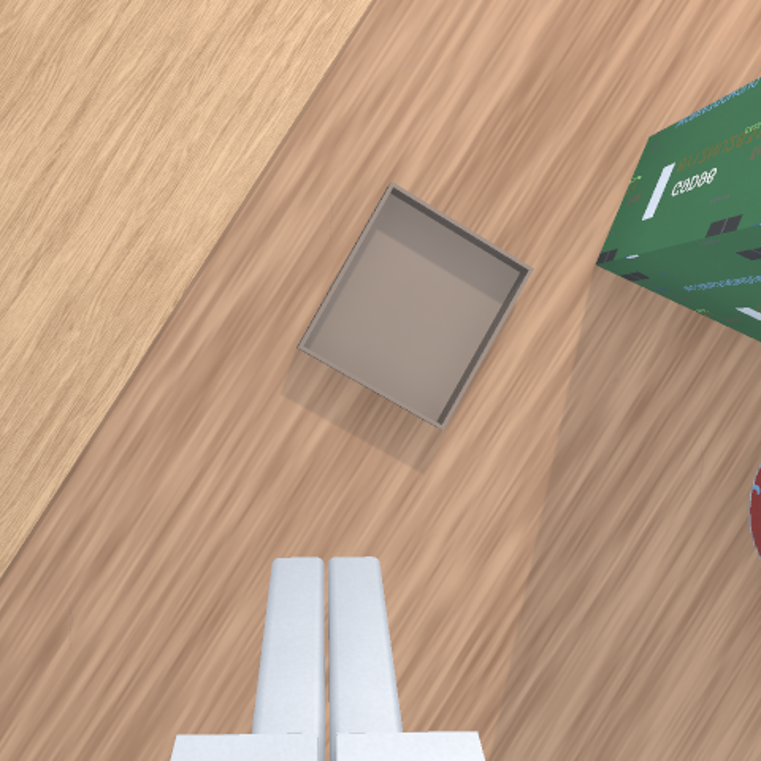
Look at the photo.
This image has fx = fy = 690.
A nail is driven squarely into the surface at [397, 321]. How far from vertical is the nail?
about 0 deg
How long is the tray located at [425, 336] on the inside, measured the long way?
about 2.8 inches
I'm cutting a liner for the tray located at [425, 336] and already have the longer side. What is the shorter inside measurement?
about 2.5 inches
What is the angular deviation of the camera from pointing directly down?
about 11 deg
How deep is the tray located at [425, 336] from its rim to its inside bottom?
about 0.4 inches
